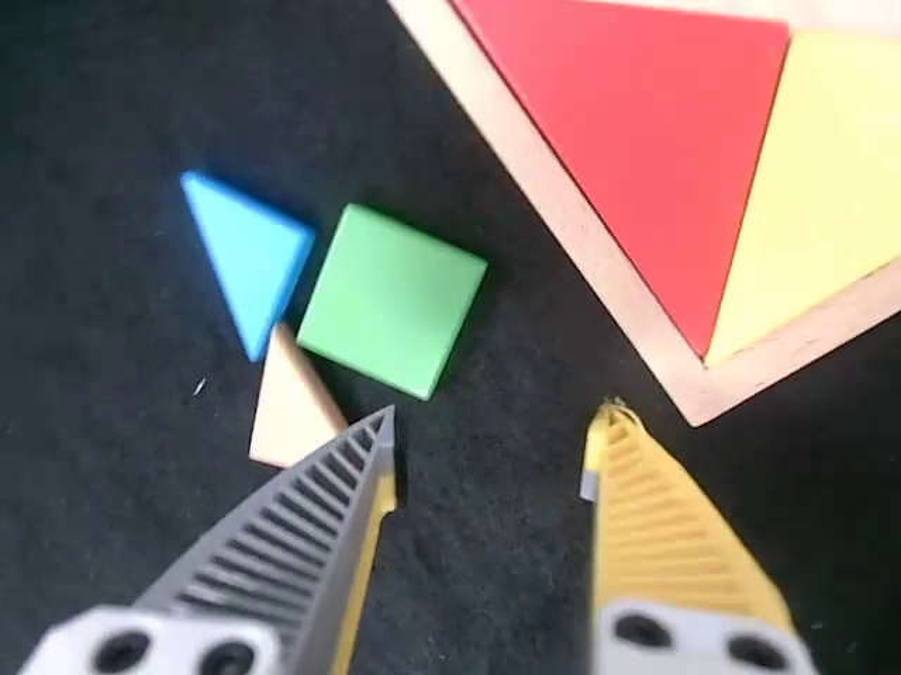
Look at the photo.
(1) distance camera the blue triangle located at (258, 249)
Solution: 147 millimeters
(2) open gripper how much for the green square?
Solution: 34 millimeters
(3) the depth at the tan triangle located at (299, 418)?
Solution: 155 millimeters
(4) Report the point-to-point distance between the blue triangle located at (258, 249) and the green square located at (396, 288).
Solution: 34 millimeters
